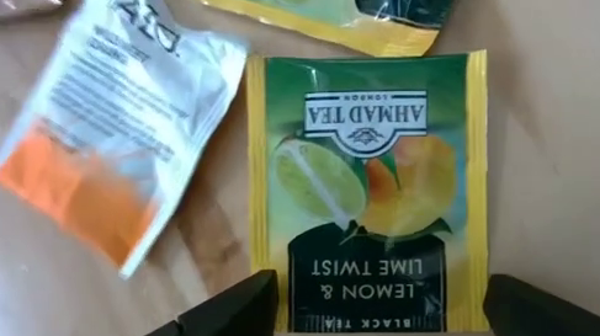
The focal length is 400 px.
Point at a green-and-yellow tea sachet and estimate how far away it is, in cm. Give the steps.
Pixel: (367, 126)
Opposite edges: (367, 59), (368, 331)
Span in pixels = sqrt((368 - 367)**2 + (331 - 59)**2) = 272 px
Physical span ~ 6.5 cm
Depth = focal length * physical span / span in pixels = 400 * 6.5 / 272 = 9.6 cm
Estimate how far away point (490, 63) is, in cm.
9.4
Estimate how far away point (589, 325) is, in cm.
7.6
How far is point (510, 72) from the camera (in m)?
0.09
